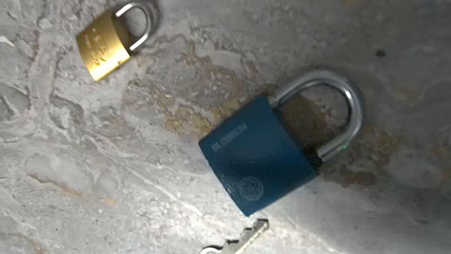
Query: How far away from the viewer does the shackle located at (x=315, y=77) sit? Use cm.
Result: 12.3
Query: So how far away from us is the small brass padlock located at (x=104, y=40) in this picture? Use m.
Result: 0.152
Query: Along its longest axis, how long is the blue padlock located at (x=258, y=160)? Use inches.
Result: 2.5
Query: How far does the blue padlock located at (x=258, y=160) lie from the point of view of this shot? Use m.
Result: 0.127
